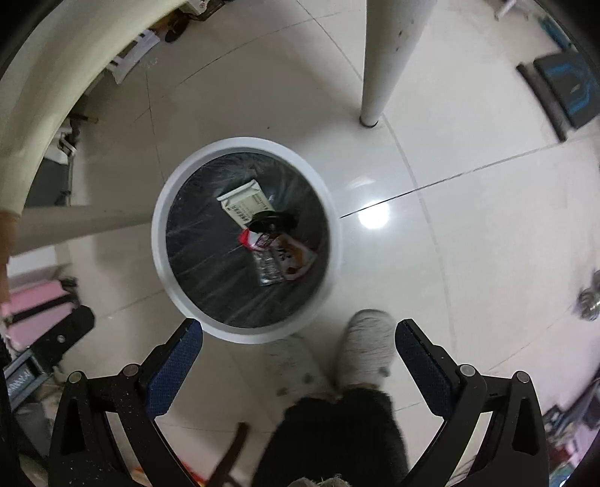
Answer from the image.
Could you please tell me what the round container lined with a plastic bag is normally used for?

Holding rubbish

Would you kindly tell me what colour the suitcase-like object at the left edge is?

It is pink.

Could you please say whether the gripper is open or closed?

The gripper is open.

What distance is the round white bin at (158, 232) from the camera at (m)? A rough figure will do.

0.28 m

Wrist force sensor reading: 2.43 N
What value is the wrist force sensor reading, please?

2.43 N

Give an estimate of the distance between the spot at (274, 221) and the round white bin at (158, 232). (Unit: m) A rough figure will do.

0.21 m

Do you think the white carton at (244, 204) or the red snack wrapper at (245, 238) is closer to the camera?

The white carton

